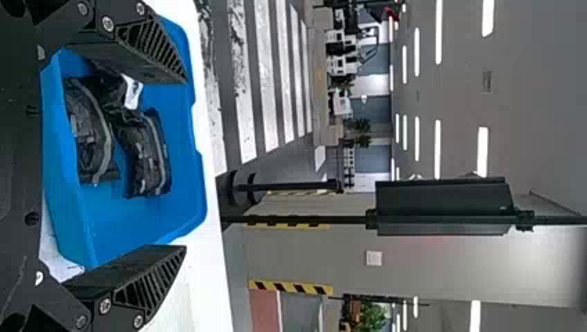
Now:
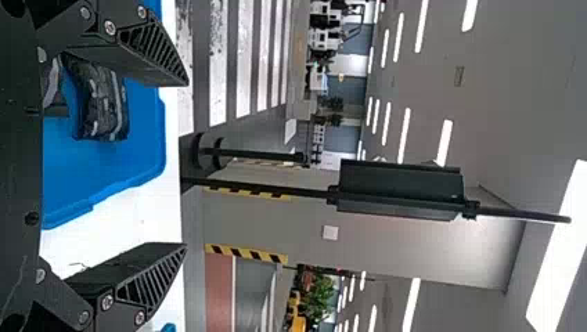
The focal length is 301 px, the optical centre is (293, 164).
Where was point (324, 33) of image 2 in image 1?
[342, 59]
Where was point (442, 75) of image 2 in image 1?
[468, 83]
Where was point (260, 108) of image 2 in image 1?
[288, 139]
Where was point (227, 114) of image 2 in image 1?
[257, 149]
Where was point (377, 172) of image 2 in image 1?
[415, 191]
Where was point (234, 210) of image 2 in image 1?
[273, 244]
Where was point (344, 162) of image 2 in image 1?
[378, 184]
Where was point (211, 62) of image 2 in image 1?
[237, 103]
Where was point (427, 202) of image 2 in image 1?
[473, 217]
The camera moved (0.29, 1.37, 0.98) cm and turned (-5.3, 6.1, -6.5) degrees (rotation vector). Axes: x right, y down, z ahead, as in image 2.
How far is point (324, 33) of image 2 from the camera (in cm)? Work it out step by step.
Same point in image 1: (342, 59)
Lens distortion: small
Corrected for the turn = (342, 59) rotated by (5.3, -6.1, 6.5) degrees = (324, 33)
Disparity in x = 324 - 324 = 0 px, too small to triangulate
Estimated depth ~ 921.6 cm
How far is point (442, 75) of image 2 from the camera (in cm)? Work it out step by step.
Same point in image 1: (468, 83)
Lens distortion: small
Corrected for the turn = (468, 83) rotated by (5.3, -6.1, 6.5) degrees = (440, 76)
Disparity in x = 440 - 442 = -2 px, too small to triangulate
Estimated depth ~ 473.5 cm
